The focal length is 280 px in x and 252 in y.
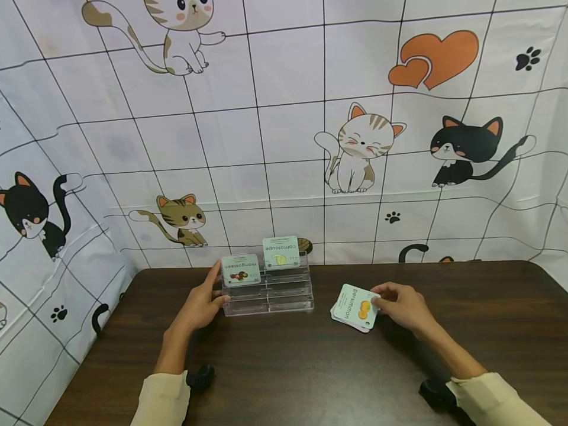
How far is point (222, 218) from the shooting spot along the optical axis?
0.665m

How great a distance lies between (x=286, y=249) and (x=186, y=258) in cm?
27.8

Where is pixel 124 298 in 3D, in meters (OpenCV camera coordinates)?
(-0.399, 0.239, 0.683)

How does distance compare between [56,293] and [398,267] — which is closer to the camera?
[56,293]

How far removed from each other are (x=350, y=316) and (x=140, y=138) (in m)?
0.589

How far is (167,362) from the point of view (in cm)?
45.9

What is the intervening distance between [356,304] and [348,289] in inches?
1.42

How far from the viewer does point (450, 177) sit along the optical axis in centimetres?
59.5

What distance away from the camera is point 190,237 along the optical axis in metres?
0.704

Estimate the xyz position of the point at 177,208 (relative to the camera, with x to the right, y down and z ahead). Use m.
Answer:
(-0.252, -0.012, 0.650)

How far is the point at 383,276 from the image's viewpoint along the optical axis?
0.714 metres

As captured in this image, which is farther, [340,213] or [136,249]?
[136,249]

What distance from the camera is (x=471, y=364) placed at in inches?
16.82

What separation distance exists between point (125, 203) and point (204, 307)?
33.6cm

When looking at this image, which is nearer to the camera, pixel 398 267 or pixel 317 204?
pixel 317 204

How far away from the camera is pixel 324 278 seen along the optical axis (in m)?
0.719

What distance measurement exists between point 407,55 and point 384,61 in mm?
36

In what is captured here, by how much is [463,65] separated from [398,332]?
20.48 inches

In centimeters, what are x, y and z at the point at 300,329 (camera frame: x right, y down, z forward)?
(3.3, 26.9, 59.1)

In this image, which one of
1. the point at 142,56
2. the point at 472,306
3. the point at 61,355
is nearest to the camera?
the point at 142,56

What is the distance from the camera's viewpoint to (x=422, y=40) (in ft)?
1.416

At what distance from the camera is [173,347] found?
1.563 feet

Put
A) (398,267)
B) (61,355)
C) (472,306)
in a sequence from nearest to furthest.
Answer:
(61,355) < (472,306) < (398,267)
